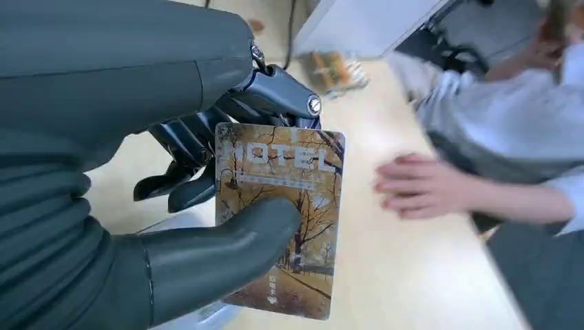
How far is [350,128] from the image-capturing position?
1.240 feet

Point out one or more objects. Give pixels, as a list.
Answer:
- hotel card (317, 232)

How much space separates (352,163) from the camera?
35.2 cm
